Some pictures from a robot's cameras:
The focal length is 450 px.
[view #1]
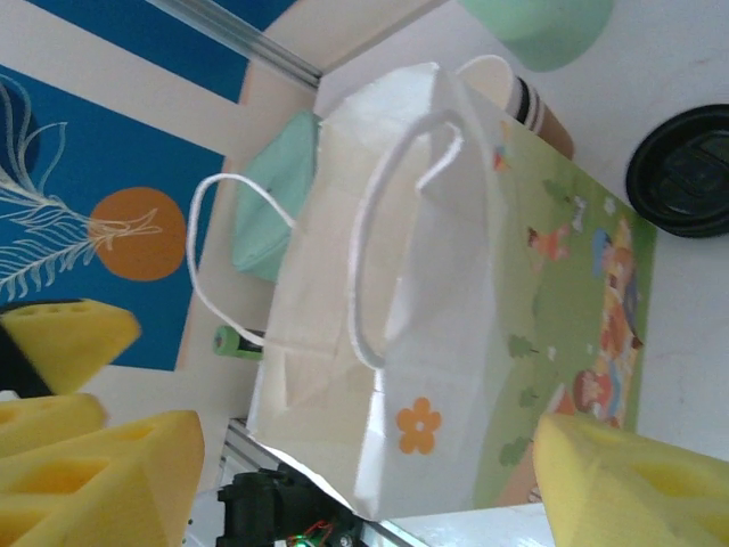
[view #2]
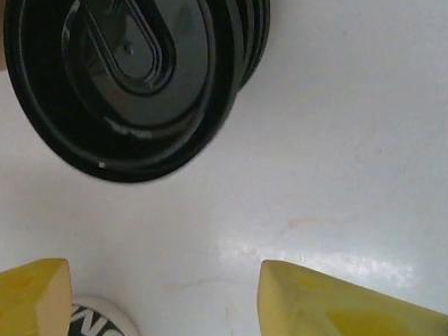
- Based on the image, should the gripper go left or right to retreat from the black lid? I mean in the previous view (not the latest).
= left
